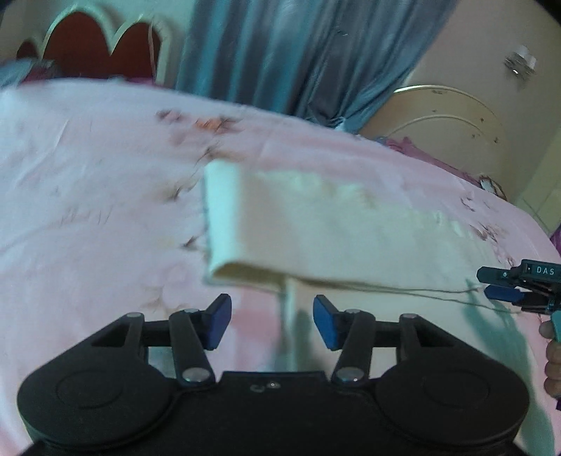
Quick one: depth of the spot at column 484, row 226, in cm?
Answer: 42.2 centimetres
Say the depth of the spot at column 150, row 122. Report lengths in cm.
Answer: 30.2 centimetres
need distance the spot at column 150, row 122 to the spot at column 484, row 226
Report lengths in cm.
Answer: 64.3 centimetres
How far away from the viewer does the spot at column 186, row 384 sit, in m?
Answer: 0.056 metres
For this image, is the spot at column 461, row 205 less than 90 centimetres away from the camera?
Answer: yes
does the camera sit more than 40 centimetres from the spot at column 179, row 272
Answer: no
